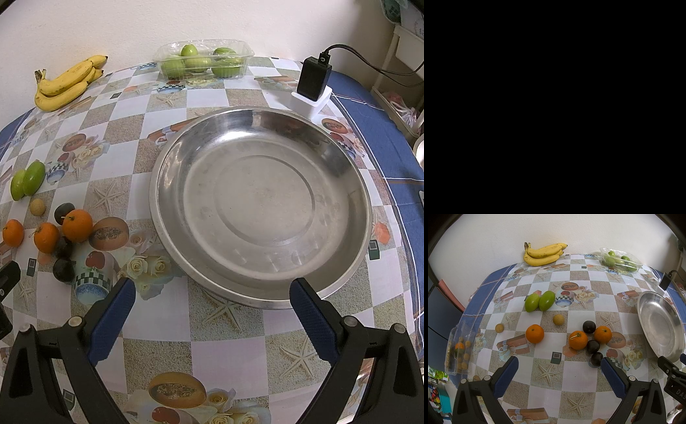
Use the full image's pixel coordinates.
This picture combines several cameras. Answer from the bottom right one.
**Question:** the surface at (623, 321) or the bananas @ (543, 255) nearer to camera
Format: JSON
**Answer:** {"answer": "surface at (623, 321)"}

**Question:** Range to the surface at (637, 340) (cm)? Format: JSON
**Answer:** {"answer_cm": 18.1}

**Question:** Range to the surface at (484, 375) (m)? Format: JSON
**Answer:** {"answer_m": 0.195}

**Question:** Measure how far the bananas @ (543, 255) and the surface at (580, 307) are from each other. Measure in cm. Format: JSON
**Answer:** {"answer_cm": 31.1}

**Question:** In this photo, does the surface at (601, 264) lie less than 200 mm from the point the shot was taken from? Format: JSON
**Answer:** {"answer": false}

